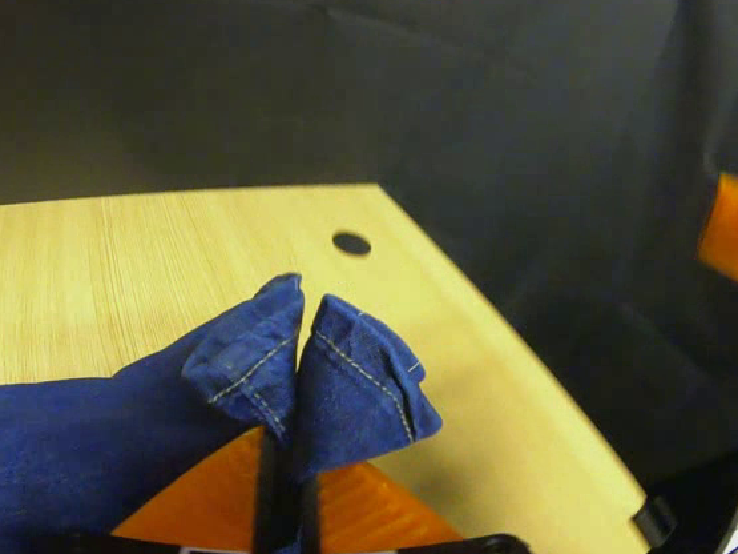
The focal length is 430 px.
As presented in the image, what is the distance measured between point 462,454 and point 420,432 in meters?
0.257

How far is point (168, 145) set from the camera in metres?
0.450

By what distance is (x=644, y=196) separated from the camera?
623 mm

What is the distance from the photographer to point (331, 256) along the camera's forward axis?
0.536 m

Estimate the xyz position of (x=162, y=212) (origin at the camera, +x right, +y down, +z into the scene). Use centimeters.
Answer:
(-26.0, -9.3, 48.8)

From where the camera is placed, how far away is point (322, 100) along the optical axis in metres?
0.503

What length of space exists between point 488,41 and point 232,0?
0.367 metres

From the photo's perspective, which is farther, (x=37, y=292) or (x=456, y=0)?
(x=456, y=0)

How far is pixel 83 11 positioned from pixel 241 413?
41.1cm

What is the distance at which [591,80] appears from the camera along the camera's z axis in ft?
1.768

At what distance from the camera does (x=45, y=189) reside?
398mm

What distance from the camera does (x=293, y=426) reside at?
13.4cm

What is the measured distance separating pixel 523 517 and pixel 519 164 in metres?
0.559

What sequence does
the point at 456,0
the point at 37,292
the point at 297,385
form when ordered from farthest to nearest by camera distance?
the point at 456,0, the point at 37,292, the point at 297,385

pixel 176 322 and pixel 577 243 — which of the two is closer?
pixel 176 322

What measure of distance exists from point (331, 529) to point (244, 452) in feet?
0.152

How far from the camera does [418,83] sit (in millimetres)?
542

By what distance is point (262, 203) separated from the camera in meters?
0.565

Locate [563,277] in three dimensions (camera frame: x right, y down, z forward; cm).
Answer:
(37.3, 0.5, 75.4)

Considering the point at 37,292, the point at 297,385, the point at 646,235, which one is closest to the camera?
the point at 297,385

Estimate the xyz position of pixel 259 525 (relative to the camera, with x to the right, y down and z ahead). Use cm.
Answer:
(-2.3, 6.8, 8.4)

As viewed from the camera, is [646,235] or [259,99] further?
[646,235]

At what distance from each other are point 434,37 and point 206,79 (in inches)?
11.90
